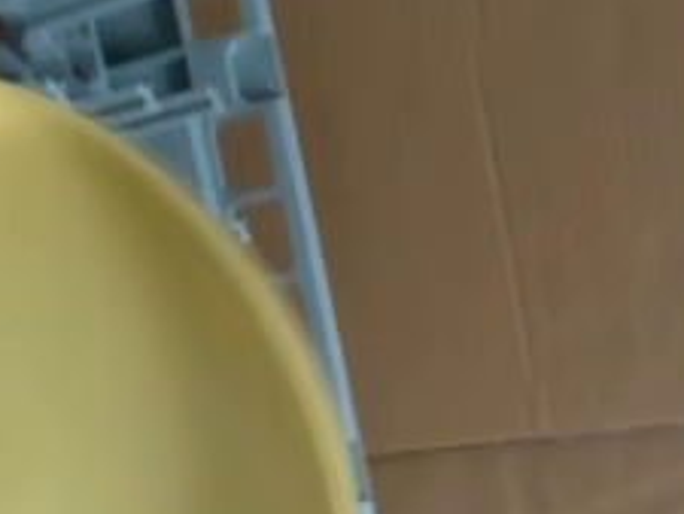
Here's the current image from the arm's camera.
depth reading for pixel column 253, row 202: 18.0 inches
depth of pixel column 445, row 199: 20.2 inches
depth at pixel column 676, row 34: 18.6 inches
